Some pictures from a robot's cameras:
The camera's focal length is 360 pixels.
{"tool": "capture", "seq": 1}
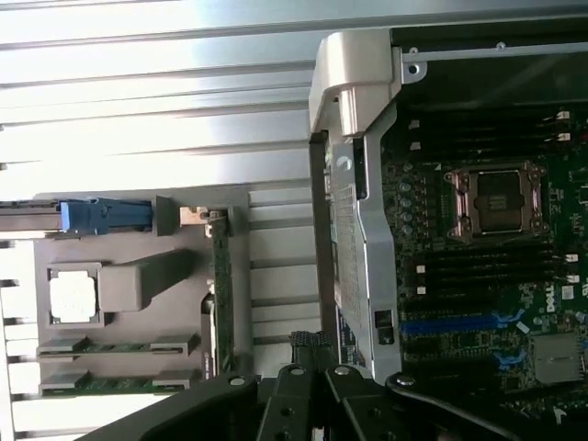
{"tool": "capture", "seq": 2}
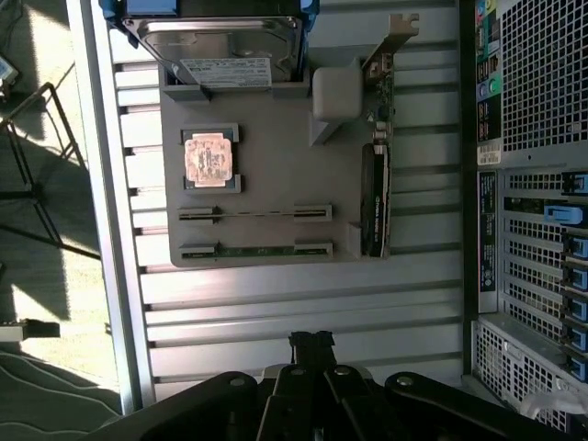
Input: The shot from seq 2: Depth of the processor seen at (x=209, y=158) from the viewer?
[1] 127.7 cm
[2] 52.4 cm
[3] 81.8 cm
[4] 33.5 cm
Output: [4] 33.5 cm
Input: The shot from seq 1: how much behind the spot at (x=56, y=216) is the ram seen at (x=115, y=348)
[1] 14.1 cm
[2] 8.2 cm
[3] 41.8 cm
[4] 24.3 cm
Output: [1] 14.1 cm
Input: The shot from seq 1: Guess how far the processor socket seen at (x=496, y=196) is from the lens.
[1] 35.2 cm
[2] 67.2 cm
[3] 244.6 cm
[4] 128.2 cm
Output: [1] 35.2 cm
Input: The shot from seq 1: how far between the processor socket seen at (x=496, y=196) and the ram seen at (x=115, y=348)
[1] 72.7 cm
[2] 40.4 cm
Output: [2] 40.4 cm
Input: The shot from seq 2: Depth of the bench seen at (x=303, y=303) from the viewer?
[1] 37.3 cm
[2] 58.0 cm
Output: [1] 37.3 cm
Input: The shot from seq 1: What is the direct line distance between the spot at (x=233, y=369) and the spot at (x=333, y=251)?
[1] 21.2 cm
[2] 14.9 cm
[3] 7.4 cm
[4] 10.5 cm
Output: [2] 14.9 cm
